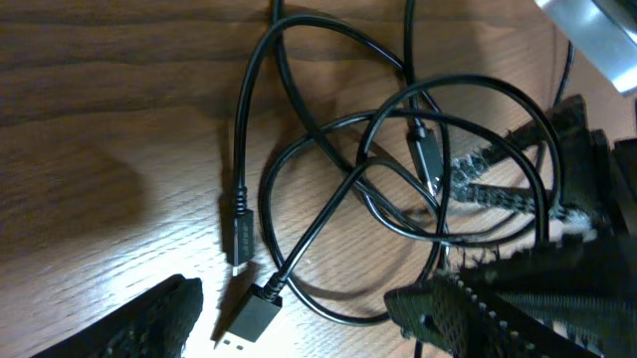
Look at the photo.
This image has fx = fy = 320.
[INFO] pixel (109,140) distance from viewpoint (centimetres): 10.7
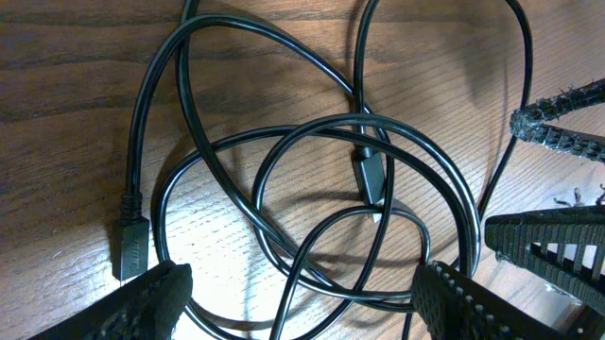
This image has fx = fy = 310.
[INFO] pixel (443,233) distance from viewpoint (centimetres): 21.8
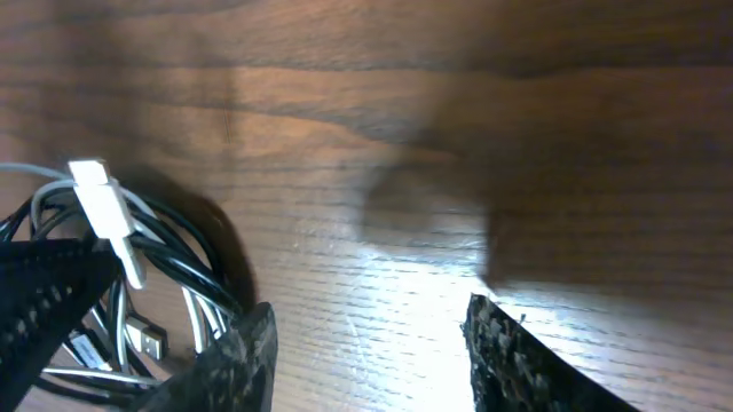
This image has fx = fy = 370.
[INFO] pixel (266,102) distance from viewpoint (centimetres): 12.3
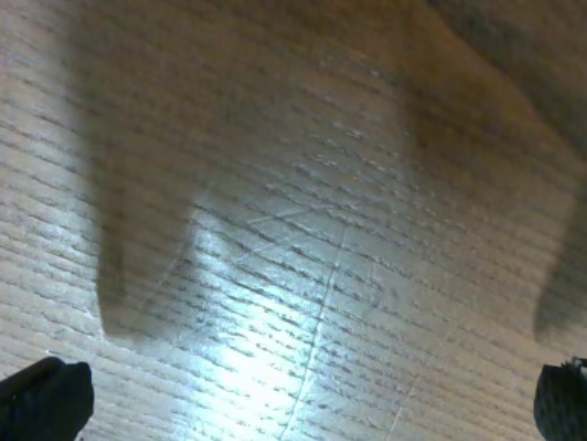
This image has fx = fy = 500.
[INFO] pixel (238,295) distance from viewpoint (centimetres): 10.5
